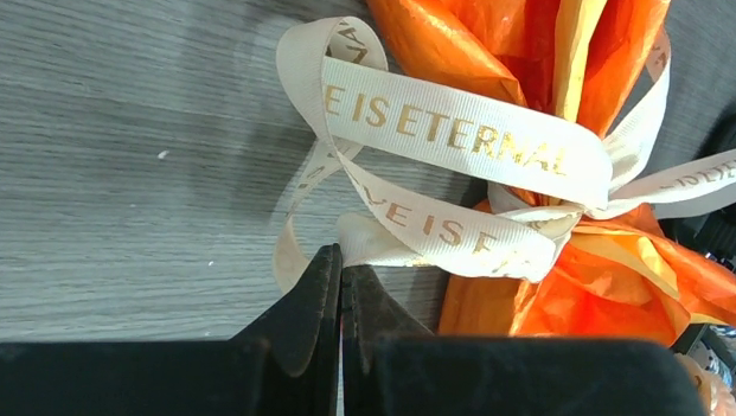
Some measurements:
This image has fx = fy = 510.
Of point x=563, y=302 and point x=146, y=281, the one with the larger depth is point x=563, y=302.
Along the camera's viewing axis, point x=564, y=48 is 0.158 m out.
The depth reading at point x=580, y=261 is 0.233 m.
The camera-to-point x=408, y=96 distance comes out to 0.147 m.
